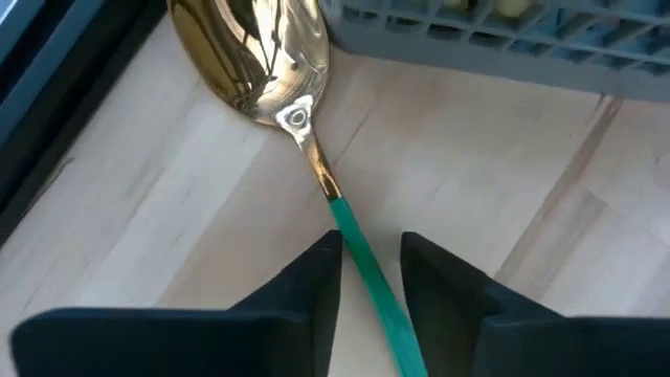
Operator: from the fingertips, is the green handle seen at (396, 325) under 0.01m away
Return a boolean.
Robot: False
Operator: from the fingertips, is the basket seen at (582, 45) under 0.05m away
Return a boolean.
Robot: False
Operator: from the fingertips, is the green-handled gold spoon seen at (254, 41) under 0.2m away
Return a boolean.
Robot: True
